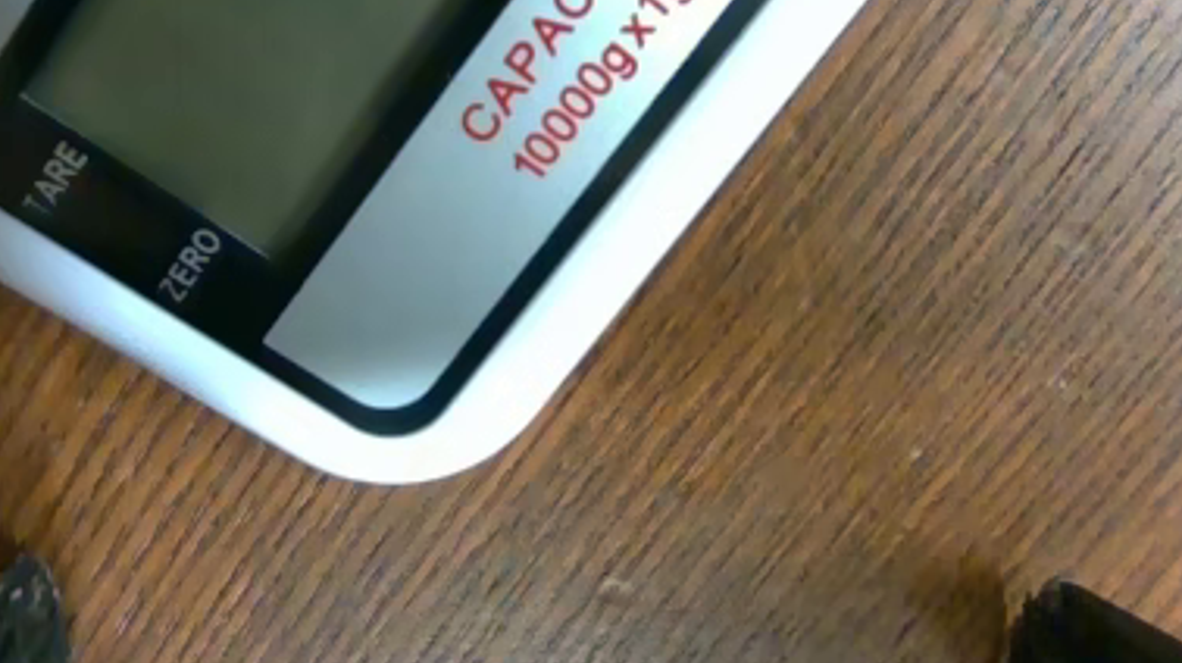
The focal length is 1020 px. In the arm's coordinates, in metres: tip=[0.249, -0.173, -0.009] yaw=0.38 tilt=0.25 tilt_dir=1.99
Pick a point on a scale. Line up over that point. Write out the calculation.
Scale: pixel (298, 14)
Where the gripper would land: (547, 606)
Error right in the picture ~ -0.017 m
Error up in the picture ~ 0.055 m
Picture right, in the arm's axes = (cos(yaw), sin(yaw)) = (cos(0.38), sin(0.38)) = (0.929, 0.371)
Picture up, in the arm's axes = (-sin(yaw), cos(yaw)) = (-0.371, 0.929)
Move = error right * picture right + error up * picture up = -0.017 * (0.929, 0.371) + 0.055 * (-0.371, 0.929) = (-0.036, 0.045) m
Target = tip + move = (0.249, -0.173) + (-0.036, 0.045) = (0.213, -0.128) m
Distance to move = sqrt((-0.036)**2 + 0.045**2) = 0.058 m
Lined up before the move (within 0.02 m)? 0.058 >= 0.02, so no
